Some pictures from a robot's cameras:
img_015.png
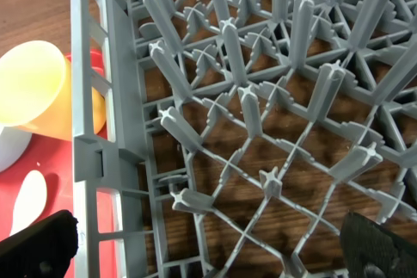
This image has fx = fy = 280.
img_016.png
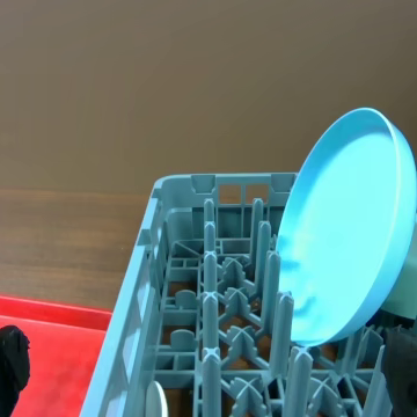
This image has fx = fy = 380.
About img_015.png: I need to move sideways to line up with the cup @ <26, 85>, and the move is 16.8 centimetres left.
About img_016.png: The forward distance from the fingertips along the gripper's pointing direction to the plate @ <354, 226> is 19.4 centimetres.
